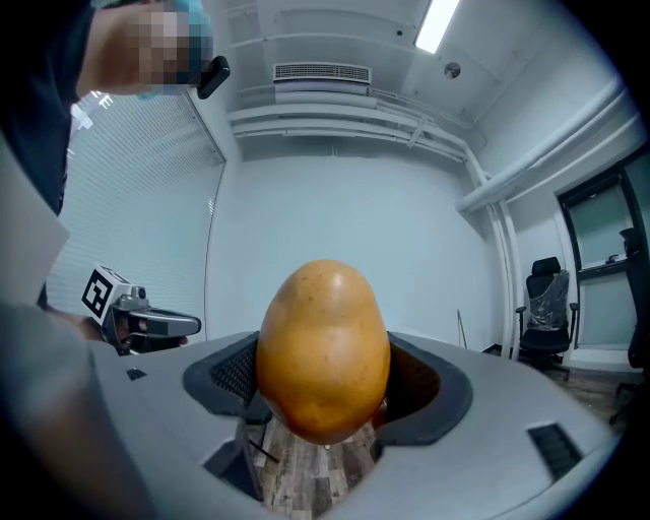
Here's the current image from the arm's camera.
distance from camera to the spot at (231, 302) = 4.1 feet.
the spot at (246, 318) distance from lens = 4.0 feet.
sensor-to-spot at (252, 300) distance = 4.2 feet.
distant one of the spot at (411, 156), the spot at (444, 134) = The spot at (411, 156).
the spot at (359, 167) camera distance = 5.4 feet.
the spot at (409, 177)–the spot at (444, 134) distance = 2.3 feet.
